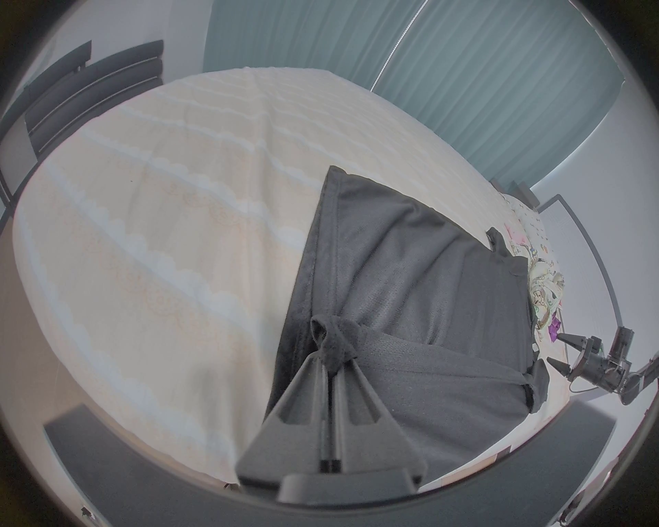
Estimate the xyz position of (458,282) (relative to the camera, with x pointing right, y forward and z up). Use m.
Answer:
(0.161, 0.191, -0.024)

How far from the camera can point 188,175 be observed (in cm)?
12.8

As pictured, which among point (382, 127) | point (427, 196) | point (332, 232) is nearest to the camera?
point (332, 232)

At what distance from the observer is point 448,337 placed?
0.148m

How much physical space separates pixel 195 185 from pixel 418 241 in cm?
23.1

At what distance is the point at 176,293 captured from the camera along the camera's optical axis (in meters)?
0.091

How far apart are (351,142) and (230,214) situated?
23.8 centimetres

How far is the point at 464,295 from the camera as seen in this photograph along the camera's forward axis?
189 mm

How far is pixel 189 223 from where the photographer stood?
0.112m

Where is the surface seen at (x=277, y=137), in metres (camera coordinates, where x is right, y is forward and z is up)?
(-0.066, 0.197, 0.163)

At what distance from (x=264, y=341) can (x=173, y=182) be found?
0.514ft

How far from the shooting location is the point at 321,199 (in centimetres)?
17.1

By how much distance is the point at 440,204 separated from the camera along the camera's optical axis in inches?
11.44

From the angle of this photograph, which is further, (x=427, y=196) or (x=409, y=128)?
(x=409, y=128)

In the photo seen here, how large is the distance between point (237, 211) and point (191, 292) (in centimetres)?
7.3

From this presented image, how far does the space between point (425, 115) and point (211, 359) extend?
1.735 meters

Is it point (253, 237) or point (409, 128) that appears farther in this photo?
point (409, 128)

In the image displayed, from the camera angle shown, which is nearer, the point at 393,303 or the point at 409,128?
the point at 393,303

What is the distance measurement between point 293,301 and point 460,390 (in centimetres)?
17.4

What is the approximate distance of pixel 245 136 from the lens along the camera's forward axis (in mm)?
178

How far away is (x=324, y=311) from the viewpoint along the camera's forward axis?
0.116m

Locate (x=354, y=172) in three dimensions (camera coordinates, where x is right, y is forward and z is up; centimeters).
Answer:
(3.4, 22.1, 12.1)

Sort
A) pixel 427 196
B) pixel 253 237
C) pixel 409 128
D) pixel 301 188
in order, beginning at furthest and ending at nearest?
pixel 409 128 → pixel 427 196 → pixel 301 188 → pixel 253 237
